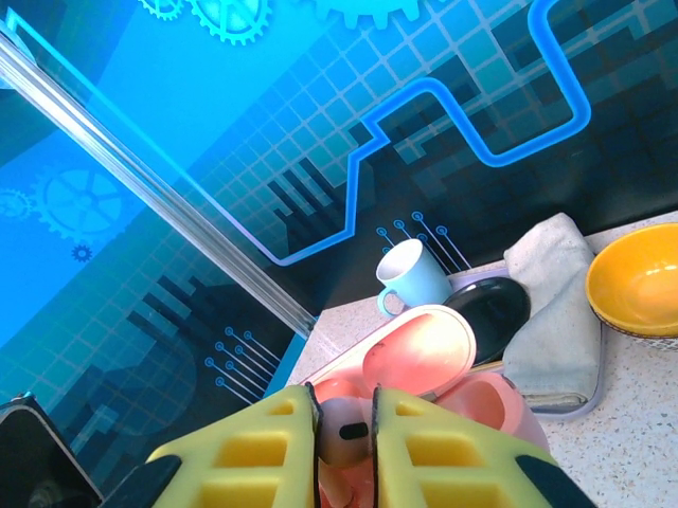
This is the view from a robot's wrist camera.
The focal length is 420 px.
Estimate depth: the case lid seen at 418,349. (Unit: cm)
Roughly 10.5 centimetres.
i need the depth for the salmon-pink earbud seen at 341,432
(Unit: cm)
Roughly 8.2 centimetres.
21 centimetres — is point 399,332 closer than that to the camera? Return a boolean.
True
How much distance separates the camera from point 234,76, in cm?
Roughly 58.2 centimetres.
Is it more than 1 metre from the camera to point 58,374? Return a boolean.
False
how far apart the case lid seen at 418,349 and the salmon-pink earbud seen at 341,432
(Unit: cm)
Roughly 3.3 centimetres.
